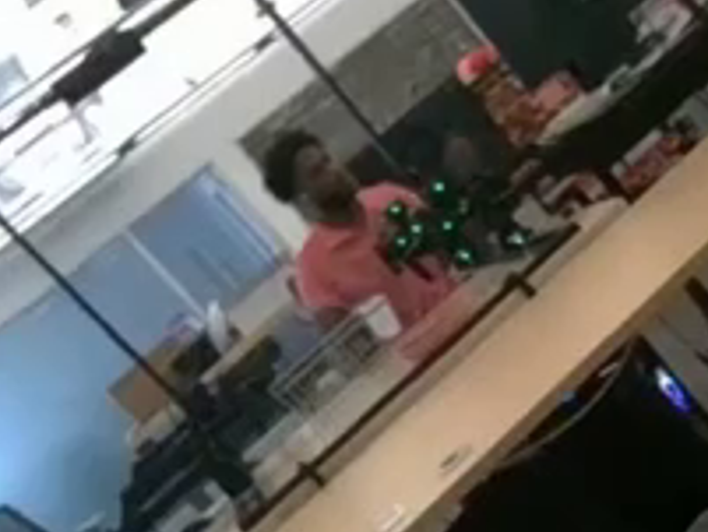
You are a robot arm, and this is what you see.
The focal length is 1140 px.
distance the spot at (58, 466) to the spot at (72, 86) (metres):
2.1
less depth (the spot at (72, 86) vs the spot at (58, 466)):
spot at (72, 86)
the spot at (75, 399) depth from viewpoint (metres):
4.8
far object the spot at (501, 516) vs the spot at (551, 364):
spot at (501, 516)
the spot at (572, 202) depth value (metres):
3.0
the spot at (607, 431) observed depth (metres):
2.5
